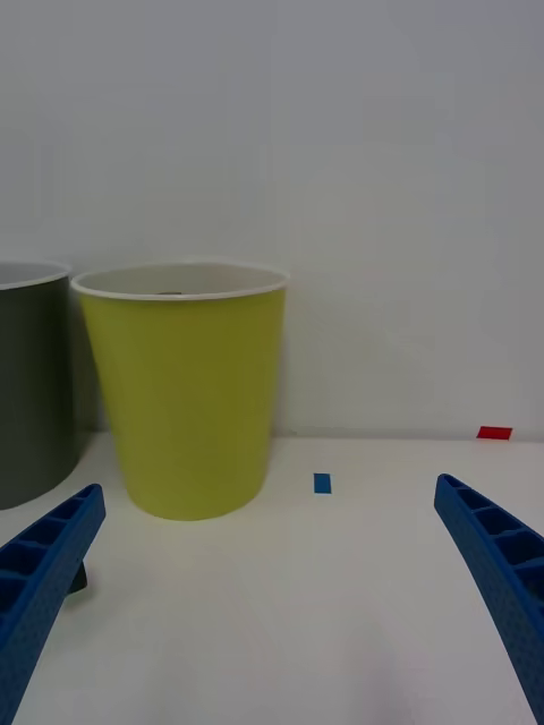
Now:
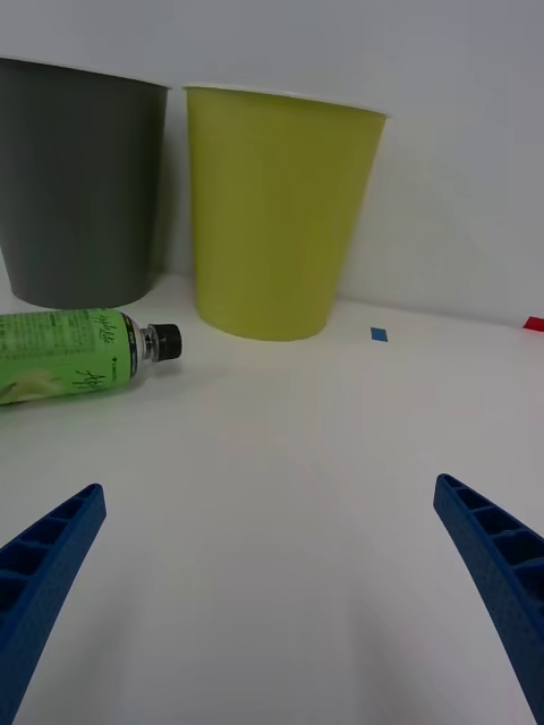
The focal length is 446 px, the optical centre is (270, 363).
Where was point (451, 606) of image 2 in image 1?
out of view
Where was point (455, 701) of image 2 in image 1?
out of view
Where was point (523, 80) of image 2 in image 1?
[428, 224]
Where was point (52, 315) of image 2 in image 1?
out of view
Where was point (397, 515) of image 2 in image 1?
out of view
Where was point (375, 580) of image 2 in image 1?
out of view
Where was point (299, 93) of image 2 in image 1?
[210, 257]
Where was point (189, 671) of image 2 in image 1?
out of view
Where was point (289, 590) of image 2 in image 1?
out of view
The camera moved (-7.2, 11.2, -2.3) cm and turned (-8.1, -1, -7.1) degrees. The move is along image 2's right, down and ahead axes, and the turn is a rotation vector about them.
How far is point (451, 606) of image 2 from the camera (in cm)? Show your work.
Match in image 1: out of view, so can't triangulate
Depth: about 23.0 cm
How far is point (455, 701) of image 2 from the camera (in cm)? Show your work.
Match in image 1: out of view, so can't triangulate
Depth: about 19.1 cm
